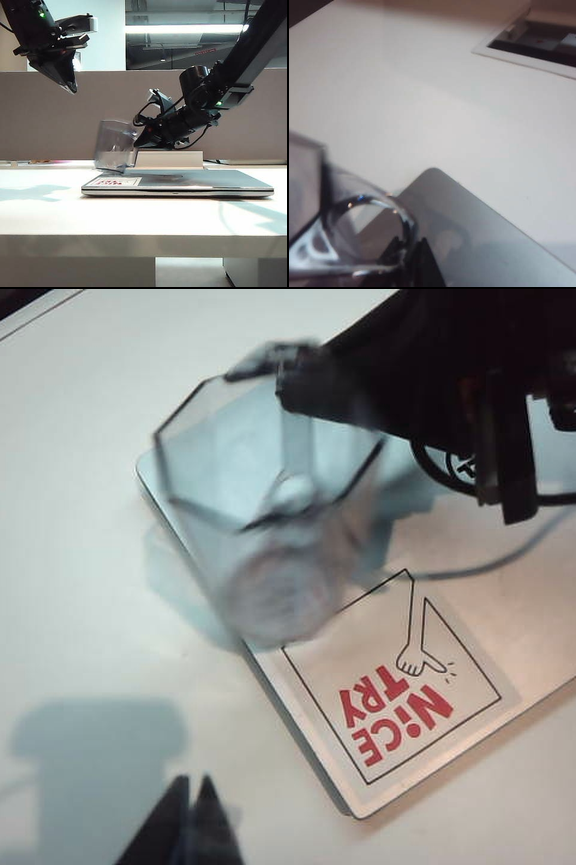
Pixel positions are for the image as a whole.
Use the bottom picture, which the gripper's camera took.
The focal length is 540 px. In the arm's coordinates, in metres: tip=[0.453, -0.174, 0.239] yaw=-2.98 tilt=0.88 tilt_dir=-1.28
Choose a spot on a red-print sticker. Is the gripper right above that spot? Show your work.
Red-print sticker: pixel (399, 697)
Spot straight below the gripper: (284, 789)
Gap right in the image ≈ 0.058 m
Gap up in the image ≈ 0.043 m
Image right, in the arm's axes = (cos(yaw), sin(yaw)) = (cos(-2.98), sin(-2.98)) = (-0.987, -0.161)
Image up, in the arm's axes = (-sin(yaw), cos(yaw)) = (0.161, -0.987)
Move = gap right × image right + gap up × image up = 0.058 × (-0.987, -0.161) + 0.043 × (0.161, -0.987) = (-0.050, -0.052) m
Goal = tip + move = (0.453, -0.174) + (-0.050, -0.052) = (0.403, -0.226) m
Distance to move = √((-0.050)² + (-0.052)²) = 0.072 m
Lined up (within 0.02 m)? 0.072 ≥ 0.02, so no
